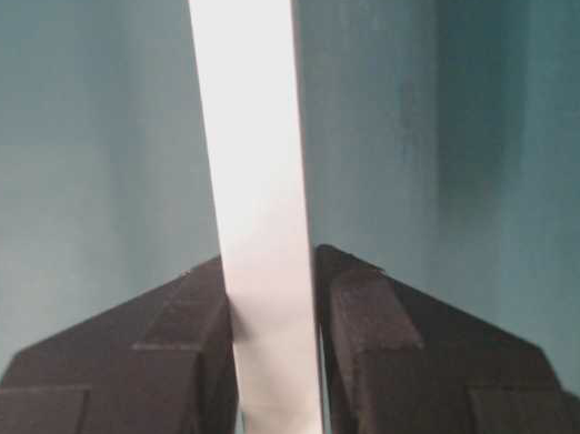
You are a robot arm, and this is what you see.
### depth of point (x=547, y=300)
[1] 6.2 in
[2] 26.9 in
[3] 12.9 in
3

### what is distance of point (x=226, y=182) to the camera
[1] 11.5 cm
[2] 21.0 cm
1

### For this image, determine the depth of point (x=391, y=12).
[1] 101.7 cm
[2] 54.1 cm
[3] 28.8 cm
3

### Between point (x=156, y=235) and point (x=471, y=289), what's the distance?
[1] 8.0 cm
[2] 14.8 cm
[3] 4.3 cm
2

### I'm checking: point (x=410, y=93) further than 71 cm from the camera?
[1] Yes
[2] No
2

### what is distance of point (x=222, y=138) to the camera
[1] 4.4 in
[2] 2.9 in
1

